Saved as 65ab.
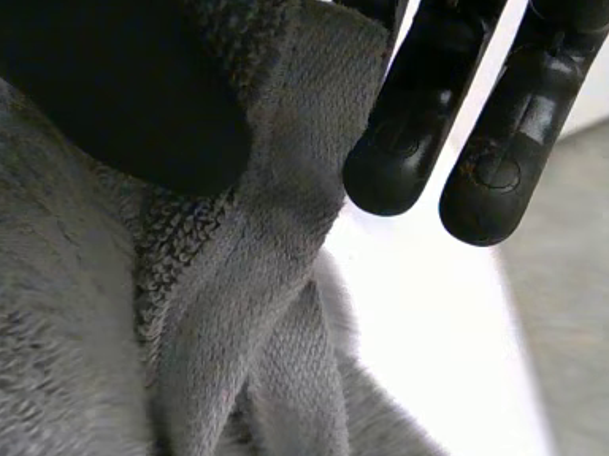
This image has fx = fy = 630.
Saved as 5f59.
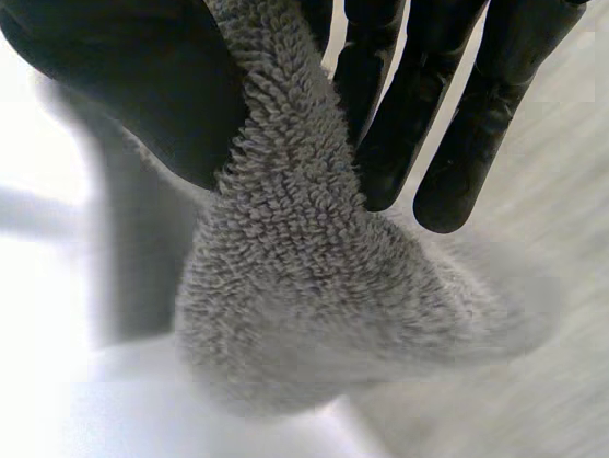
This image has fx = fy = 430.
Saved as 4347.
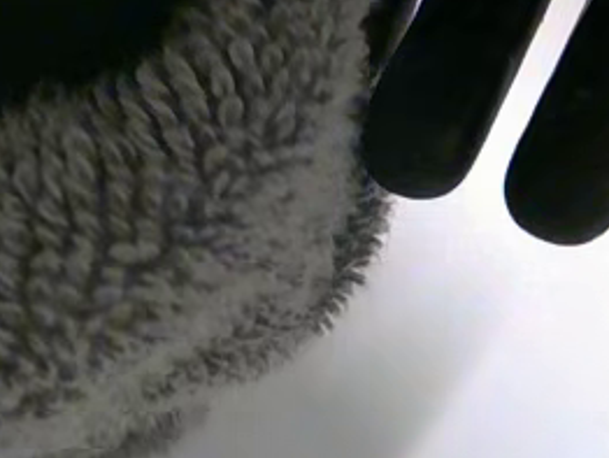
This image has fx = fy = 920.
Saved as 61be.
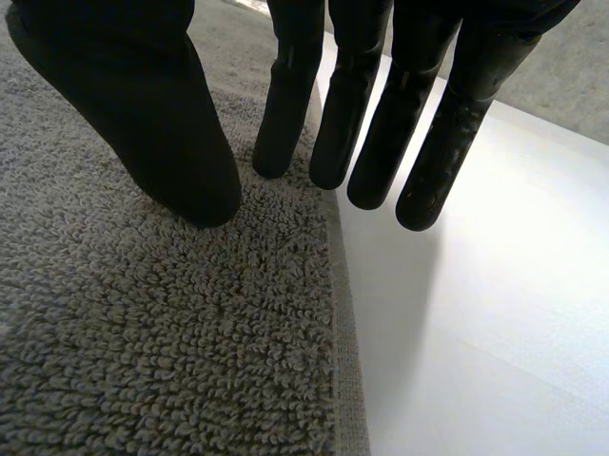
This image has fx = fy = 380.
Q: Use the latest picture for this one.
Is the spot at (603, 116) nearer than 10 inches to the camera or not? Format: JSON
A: {"estimate": false}
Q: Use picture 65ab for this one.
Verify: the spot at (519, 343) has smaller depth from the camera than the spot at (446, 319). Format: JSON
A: {"estimate": false}
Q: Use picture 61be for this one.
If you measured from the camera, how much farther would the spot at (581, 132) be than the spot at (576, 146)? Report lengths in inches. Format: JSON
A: {"estimate_in": 3.3}
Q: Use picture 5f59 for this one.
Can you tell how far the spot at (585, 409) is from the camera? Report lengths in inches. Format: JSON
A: {"estimate_in": 18.8}
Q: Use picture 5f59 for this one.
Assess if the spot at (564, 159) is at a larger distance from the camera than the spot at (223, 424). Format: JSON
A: {"estimate": true}
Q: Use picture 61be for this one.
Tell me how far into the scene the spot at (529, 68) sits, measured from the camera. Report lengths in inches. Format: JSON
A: {"estimate_in": 20.8}
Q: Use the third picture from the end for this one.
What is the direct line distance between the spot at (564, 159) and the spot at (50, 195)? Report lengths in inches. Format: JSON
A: {"estimate_in": 25.7}
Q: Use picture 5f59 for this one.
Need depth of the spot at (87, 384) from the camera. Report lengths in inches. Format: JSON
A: {"estimate_in": 14.6}
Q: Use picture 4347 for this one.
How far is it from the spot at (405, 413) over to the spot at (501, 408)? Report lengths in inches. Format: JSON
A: {"estimate_in": 1.3}
